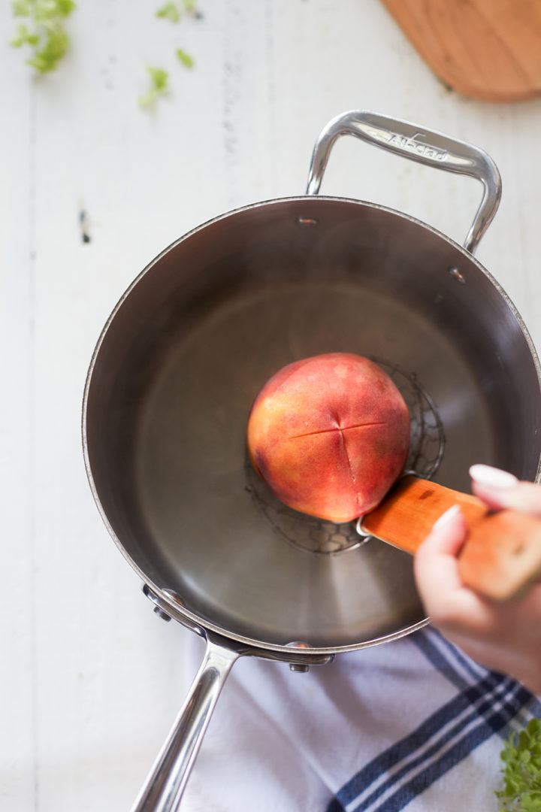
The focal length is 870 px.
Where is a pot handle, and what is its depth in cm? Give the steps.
Location: (414, 151)
Endpoints: (326, 127), (500, 189)
Apparent size = sqrt((500 - 326)^2 + (189 - 127)^2) = 185 px
True size ≈ 8.2 cm
Distance = focal length * true size / apparent size = 870 * 8.2 / 185 = 38.6 cm
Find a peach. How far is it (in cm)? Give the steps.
Location: (330, 435)
Endpoints: (330, 352), (330, 519)
Apparent size = 519 - 352 = 167 px
True size ≈ 7.4 cm
Distance = focal length * true size / apparent size = 870 * 7.4 / 167 = 38.6 cm
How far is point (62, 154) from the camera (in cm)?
46.6
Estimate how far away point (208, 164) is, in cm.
46.5
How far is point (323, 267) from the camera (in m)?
0.463
